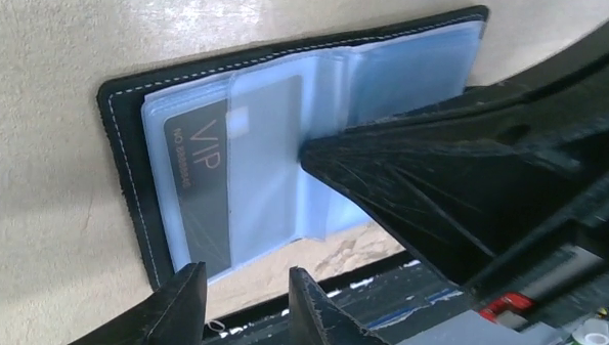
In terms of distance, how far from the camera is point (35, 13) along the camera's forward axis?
10.9cm

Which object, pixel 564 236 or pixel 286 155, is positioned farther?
pixel 286 155

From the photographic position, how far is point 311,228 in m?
0.213

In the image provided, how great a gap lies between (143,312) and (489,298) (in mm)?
114

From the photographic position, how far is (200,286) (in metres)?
0.128

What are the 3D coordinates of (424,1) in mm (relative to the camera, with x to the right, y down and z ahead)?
(45, -65, 176)

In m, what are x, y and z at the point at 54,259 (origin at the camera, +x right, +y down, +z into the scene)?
(-0.094, 0.032, 0.156)

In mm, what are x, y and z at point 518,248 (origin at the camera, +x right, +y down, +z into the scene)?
(67, 24, 143)

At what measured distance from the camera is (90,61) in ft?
0.404

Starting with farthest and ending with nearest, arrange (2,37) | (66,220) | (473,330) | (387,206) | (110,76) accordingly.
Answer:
(473,330) > (387,206) > (66,220) > (110,76) > (2,37)

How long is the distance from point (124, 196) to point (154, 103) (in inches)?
1.54

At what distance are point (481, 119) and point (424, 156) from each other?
2.1 centimetres

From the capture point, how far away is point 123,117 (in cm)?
13.2

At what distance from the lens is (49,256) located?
154 mm

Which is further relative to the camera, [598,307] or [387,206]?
[387,206]

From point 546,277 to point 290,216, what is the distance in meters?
0.101

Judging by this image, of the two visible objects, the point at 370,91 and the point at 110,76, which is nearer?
the point at 110,76

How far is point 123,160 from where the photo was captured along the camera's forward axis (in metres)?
0.141

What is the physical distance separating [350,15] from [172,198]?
0.091m

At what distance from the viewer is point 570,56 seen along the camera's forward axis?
14.2cm

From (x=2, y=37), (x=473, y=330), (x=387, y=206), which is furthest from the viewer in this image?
(x=473, y=330)

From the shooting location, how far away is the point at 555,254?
13.0cm

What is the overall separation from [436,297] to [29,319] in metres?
0.299
